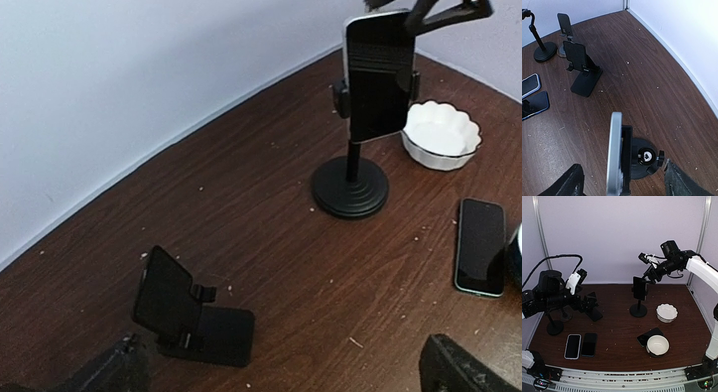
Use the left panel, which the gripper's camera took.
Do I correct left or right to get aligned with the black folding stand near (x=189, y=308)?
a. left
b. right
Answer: a. left
